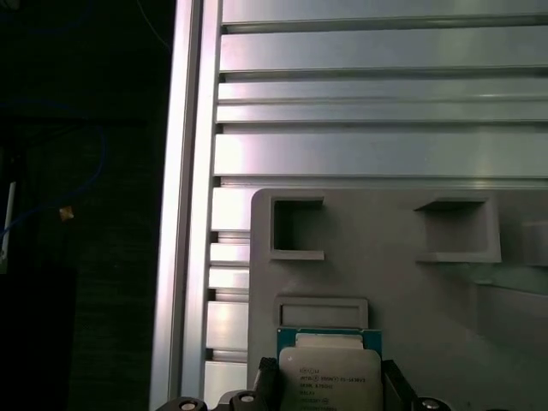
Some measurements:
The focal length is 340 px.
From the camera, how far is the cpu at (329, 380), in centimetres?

12.2 cm

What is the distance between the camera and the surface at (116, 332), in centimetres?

105.8 cm

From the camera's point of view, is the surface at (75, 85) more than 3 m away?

No

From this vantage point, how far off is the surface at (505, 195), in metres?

0.220 m

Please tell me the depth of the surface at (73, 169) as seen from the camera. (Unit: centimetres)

114.4 cm

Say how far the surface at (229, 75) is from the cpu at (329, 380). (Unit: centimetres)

21.8 cm

